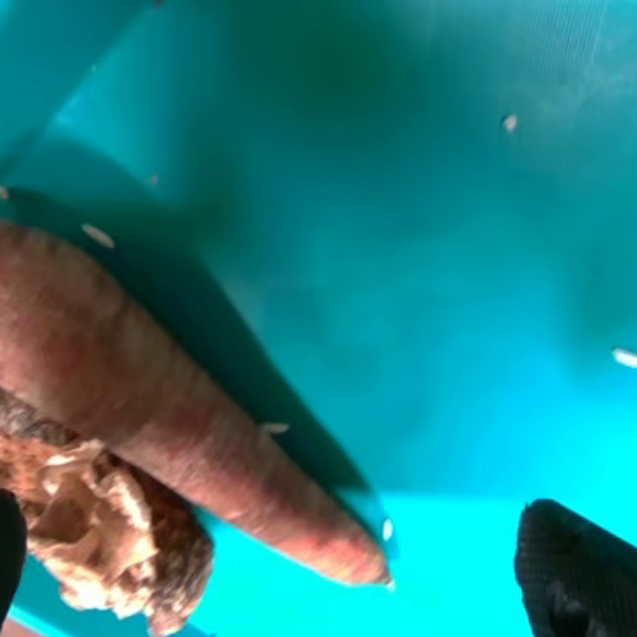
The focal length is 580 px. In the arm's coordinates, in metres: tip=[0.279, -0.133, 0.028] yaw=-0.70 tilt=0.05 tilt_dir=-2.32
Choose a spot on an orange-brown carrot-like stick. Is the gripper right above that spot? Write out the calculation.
Orange-brown carrot-like stick: at (16, 299)
Going straight down, the gripper lands at: (269, 418)
Error right in the picture ~ -0.040 m
Error up in the picture ~ 0.035 m
Picture right, in the arm's axes = (cos(yaw), sin(yaw)) = (cos(-0.70), sin(-0.70)) = (0.765, -0.644)
Picture up, in the arm's axes = (-sin(yaw), cos(yaw)) = (0.644, 0.765)
Move = error right * picture right + error up * picture up = -0.040 * (0.765, -0.644) + 0.035 * (0.644, 0.765) = (-0.008, 0.053) m
New position = tip + move = (0.279, -0.133) + (-0.008, 0.053) = (0.271, -0.080) m
Distance to move = sqrt((-0.008)**2 + 0.053**2) = 0.054 m
Lined up (within 0.02 m)? 0.054 >= 0.02, so no
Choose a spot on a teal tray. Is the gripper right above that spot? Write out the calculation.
Teal tray: at (402, 262)
Going straight down, the gripper lands at: (269, 418)
Error right in the picture ~ 0.025 m
Error up in the picture ~ 0.033 m
Picture right, in the arm's axes = (cos(yaw), sin(yaw)) = (cos(-0.70), sin(-0.70)) = (0.765, -0.644)
Picture up, in the arm's axes = (-sin(yaw), cos(yaw)) = (0.644, 0.765)
Move = error right * picture right + error up * picture up = 0.025 * (0.765, -0.644) + 0.033 * (0.644, 0.765) = (0.040, 0.009) m
New position = tip + move = (0.279, -0.133) + (0.040, 0.009) = (0.319, -0.124) m
Distance to move = sqrt(0.040**2 + 0.009**2) = 0.041 m
Lined up (within 0.02 m)? 0.041 >= 0.02, so no
